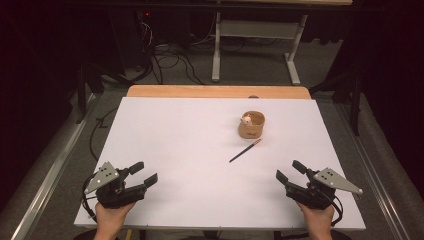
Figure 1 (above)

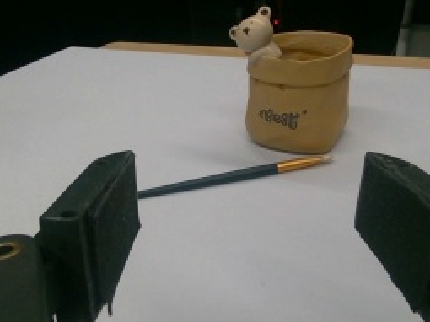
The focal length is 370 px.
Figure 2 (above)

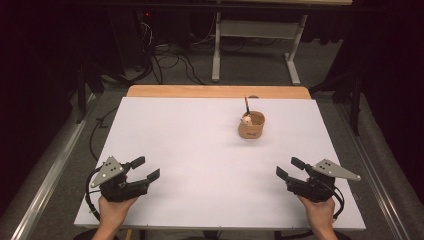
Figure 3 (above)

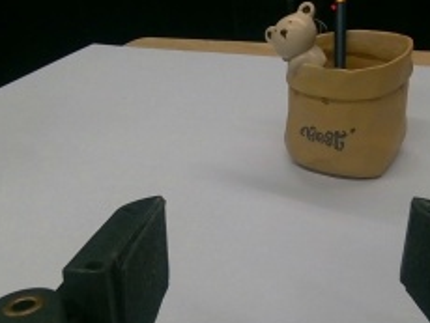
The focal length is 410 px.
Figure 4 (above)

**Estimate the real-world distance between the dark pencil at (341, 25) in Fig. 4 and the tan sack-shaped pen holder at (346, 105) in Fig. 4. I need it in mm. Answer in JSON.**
{"answer_mm": 61}

